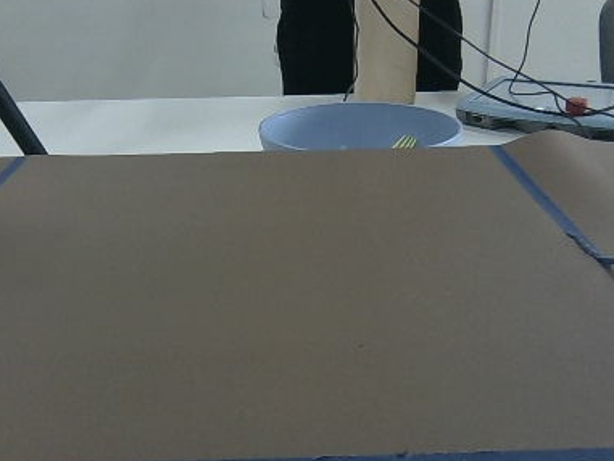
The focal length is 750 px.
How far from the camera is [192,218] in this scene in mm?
502

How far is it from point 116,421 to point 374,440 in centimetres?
10.4

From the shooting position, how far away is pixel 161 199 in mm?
536

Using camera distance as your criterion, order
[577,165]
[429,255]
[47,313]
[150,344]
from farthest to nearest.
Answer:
[577,165]
[429,255]
[47,313]
[150,344]

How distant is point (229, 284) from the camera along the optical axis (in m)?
0.410

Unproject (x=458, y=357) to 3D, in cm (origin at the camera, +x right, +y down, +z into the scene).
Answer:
(6.9, 5.8, 34.0)

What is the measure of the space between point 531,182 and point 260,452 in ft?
1.142

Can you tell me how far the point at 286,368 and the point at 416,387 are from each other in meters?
0.059

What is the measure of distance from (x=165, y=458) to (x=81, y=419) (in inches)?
1.78

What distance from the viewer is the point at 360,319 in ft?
1.222

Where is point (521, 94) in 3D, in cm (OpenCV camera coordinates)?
(31.6, -20.0, 111.9)

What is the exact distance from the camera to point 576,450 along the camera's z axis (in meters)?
0.279

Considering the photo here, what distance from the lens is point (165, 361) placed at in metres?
0.339

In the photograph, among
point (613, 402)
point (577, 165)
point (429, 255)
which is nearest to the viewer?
point (613, 402)

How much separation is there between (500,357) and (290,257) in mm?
148

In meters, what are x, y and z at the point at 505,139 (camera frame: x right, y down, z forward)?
(0.271, -0.124, 1.035)

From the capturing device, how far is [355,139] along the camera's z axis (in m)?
0.810

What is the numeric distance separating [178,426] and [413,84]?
0.998 metres

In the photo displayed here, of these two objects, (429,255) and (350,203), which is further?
(350,203)

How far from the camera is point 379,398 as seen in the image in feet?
1.019

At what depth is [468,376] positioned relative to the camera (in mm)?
326

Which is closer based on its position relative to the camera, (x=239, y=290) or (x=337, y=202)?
(x=239, y=290)

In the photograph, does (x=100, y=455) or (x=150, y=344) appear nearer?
(x=100, y=455)
